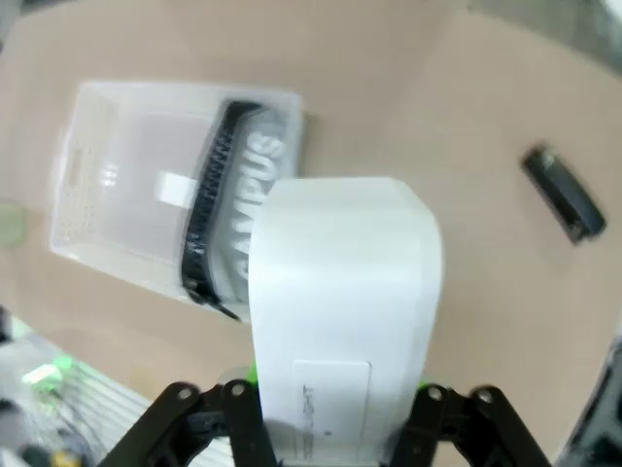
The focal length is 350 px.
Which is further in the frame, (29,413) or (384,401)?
(29,413)

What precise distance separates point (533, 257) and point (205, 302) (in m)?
0.348

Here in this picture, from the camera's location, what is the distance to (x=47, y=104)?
0.440 m

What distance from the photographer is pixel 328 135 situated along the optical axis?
0.371 metres

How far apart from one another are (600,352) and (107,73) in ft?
2.597

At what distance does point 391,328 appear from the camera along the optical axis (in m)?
0.085

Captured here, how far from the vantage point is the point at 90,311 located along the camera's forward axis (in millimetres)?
431

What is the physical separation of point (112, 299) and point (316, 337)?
1.437 feet

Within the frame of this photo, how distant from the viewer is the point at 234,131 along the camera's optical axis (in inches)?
11.33

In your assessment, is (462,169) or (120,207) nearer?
(462,169)

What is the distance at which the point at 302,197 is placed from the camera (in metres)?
0.098

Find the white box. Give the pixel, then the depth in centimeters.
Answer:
(340,293), 8.3 centimeters

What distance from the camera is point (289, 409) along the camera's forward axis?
0.309 ft

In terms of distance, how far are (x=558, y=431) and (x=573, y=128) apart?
39.5cm

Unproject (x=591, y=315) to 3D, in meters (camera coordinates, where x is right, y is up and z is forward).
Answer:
(0.349, -0.093, 0.330)

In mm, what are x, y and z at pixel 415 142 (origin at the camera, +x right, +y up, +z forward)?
(112, 106, 357)

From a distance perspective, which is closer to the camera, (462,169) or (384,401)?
(384,401)

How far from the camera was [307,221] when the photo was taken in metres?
0.088
